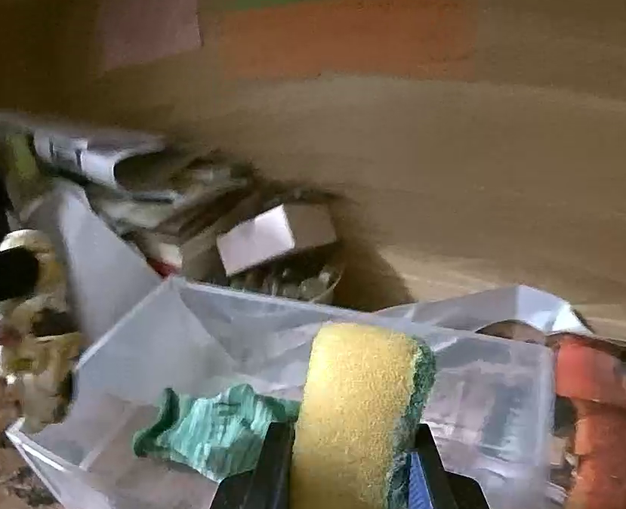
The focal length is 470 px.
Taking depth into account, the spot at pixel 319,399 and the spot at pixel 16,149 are 15.3 in apart.
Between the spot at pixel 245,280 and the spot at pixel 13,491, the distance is 9.8 in.
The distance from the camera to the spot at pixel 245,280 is 14.9 in.
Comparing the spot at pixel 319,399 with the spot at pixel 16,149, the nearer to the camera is the spot at pixel 319,399.
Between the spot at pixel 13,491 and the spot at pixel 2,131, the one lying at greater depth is the spot at pixel 2,131.
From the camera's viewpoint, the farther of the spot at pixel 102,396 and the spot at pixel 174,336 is the spot at pixel 174,336.
